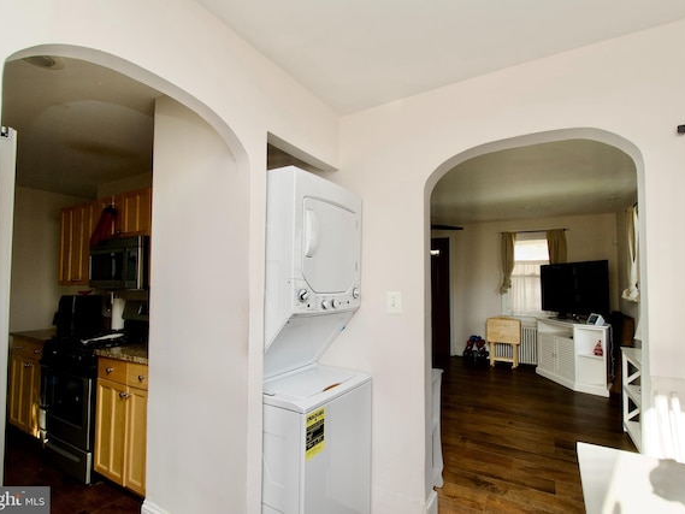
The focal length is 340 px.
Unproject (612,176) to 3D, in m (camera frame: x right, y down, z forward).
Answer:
(2.74, -0.82, 3.40)

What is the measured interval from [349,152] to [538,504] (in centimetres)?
253

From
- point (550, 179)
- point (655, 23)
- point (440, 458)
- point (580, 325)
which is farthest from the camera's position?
point (580, 325)

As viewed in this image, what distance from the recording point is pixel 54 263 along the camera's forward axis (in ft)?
12.5

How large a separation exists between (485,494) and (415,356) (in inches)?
46.1

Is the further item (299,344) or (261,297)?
(299,344)

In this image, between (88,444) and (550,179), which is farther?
(550,179)

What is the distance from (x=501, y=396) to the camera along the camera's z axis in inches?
162

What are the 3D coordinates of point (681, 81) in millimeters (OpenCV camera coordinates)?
(1392, -720, 1366)

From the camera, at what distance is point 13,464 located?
2639 mm

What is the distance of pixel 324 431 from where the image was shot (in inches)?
64.7

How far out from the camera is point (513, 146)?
1.84 meters

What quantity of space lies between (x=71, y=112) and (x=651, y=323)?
3.23 m

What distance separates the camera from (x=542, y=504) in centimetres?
211

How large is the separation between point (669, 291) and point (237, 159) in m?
1.93

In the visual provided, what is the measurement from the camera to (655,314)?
1.37m

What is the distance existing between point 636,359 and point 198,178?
12.7 ft

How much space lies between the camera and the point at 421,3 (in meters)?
1.34

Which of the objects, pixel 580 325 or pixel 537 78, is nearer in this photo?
pixel 537 78

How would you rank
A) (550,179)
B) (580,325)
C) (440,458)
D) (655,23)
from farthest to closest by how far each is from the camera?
(580,325) → (550,179) → (440,458) → (655,23)

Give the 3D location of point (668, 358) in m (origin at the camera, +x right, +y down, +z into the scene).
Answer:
(1.31, 0.41, 1.34)

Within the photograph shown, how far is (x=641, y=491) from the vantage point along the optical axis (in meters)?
0.93

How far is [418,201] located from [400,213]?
0.13m
